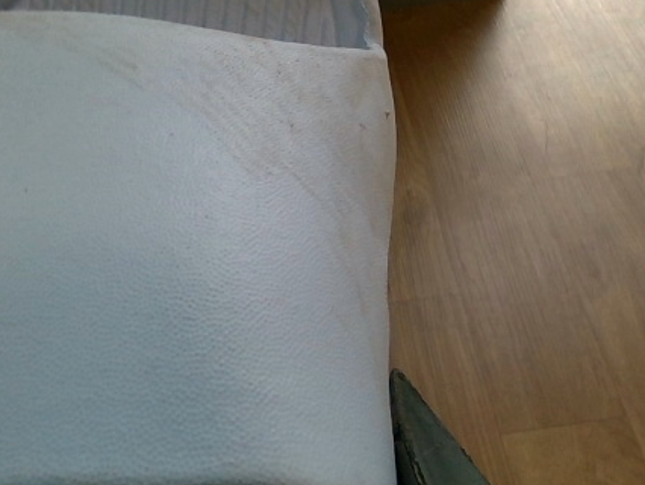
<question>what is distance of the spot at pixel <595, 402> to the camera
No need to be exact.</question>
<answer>20in</answer>
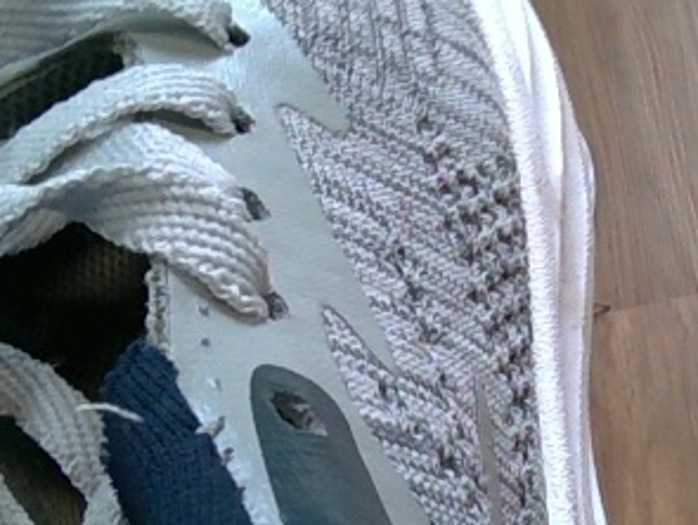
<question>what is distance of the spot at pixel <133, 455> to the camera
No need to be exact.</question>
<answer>3in</answer>
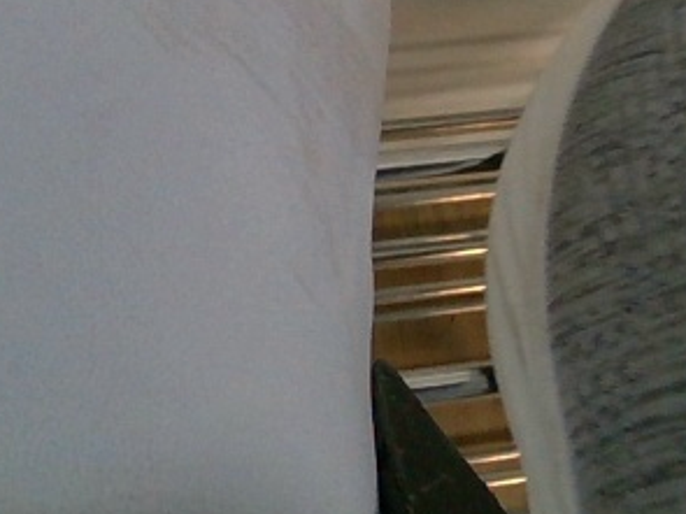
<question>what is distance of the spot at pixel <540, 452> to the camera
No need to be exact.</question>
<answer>8in</answer>
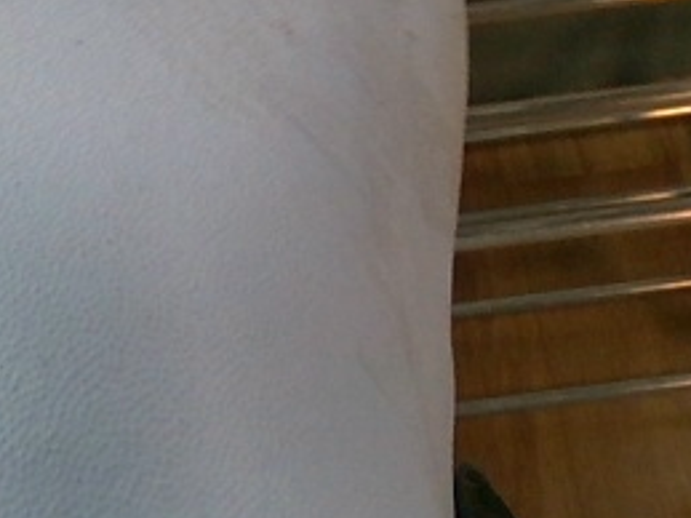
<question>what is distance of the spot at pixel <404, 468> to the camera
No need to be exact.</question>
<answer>3in</answer>
